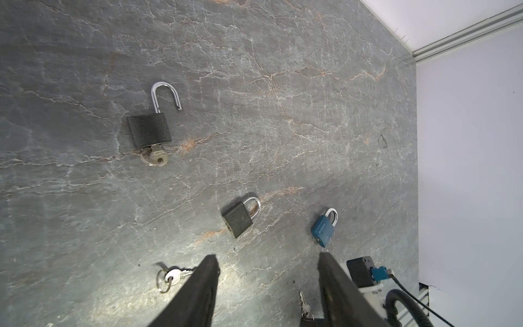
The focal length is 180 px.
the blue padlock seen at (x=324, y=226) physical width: 3.8 centimetres
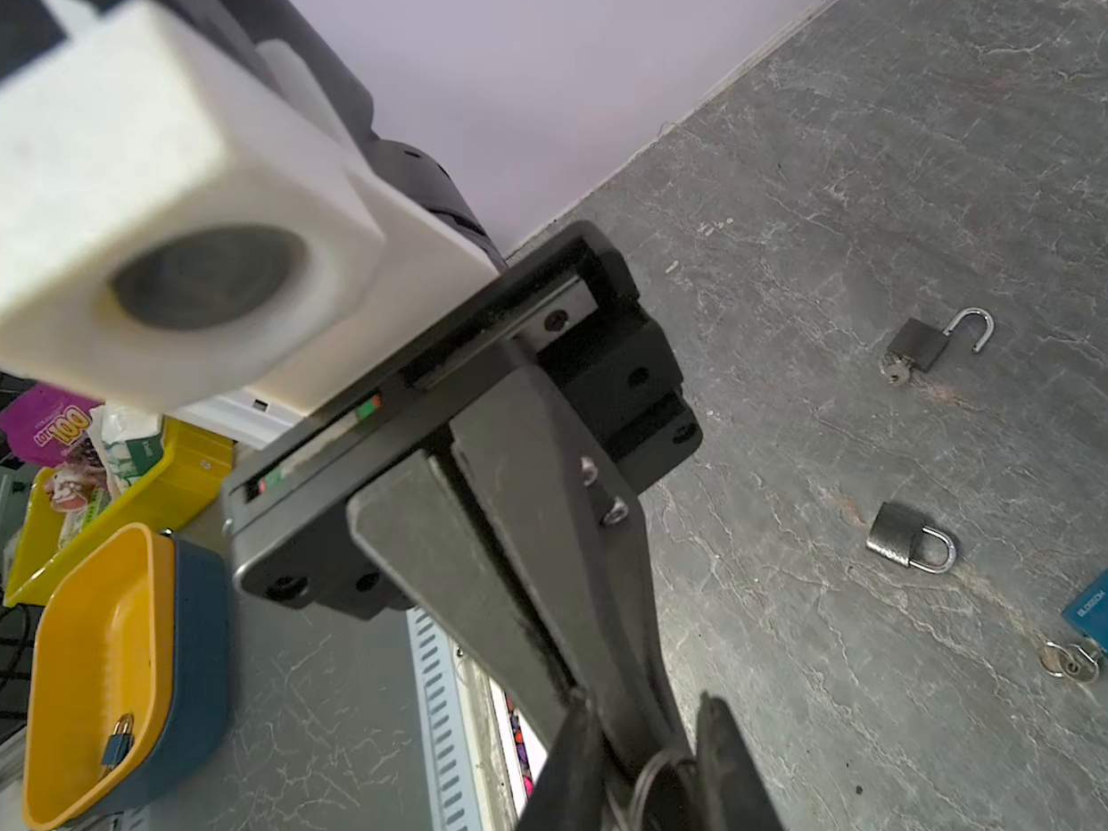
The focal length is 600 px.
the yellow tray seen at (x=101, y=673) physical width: 20.7 centimetres
